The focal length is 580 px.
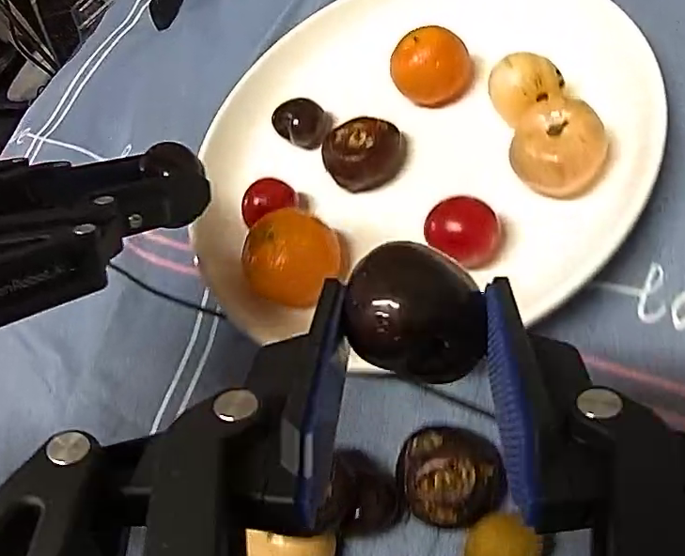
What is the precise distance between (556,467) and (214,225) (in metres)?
0.268

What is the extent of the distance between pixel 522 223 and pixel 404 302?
6.21 inches

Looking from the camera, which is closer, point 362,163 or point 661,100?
point 661,100

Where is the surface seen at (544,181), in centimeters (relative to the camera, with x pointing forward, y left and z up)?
(23.9, -8.8, 4.1)

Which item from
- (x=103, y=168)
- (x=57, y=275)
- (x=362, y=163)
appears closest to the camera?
(x=57, y=275)

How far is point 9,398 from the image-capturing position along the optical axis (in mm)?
367

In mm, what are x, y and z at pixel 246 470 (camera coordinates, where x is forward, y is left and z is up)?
(75, 13, -27)

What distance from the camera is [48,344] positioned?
370 mm

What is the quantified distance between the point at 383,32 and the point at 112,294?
24.8cm

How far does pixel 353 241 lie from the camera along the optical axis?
29.3 centimetres

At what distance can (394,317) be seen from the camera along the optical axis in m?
0.116

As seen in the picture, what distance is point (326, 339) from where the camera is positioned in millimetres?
103

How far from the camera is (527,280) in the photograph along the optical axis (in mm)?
236

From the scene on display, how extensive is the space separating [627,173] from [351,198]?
0.143 m

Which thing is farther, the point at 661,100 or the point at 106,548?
the point at 661,100

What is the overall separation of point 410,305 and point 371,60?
27.1 cm

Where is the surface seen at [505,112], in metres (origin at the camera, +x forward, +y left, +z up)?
(0.261, -0.078, 0.079)

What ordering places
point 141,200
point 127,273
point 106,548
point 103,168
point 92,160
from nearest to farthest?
point 106,548, point 141,200, point 103,168, point 127,273, point 92,160

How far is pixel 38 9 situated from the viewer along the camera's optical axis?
59.73 inches

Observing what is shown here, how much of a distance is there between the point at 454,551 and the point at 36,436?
0.277 meters

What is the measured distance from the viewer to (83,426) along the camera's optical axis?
1.075 feet

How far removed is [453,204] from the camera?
241 mm

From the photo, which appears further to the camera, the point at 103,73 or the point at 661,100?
the point at 103,73
